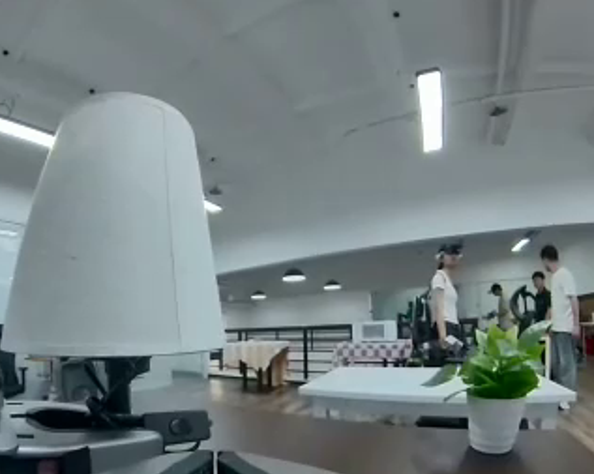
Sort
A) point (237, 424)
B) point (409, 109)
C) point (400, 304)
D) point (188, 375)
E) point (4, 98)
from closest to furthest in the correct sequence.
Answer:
point (237, 424)
point (4, 98)
point (409, 109)
point (188, 375)
point (400, 304)

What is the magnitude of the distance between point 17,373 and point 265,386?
3387 mm

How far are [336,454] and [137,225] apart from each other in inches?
20.57

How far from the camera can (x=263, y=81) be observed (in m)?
3.182

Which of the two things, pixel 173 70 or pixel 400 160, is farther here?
pixel 400 160

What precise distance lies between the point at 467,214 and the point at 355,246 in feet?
5.692

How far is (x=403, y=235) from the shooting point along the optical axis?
14.557ft

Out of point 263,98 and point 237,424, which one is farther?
point 263,98

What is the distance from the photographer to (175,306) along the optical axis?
0.456 feet

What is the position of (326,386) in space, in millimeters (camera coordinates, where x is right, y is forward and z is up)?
(135, 989, -555)

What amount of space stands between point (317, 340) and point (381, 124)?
3.685 m

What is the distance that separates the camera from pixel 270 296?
238.42 inches

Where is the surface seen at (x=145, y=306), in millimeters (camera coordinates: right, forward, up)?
(-76, 125, -33)

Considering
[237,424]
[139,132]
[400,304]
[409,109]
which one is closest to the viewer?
[139,132]

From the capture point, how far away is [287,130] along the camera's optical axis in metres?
4.030

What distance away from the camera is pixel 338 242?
15.614 feet

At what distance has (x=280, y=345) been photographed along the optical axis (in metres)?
3.776

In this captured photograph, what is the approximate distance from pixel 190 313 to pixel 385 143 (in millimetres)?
4658

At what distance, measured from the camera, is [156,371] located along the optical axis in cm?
382.6

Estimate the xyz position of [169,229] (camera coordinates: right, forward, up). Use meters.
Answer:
(-0.073, 0.155, 0.007)

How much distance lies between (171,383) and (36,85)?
4.693 metres

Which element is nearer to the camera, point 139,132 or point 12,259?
point 139,132

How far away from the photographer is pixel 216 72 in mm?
2936
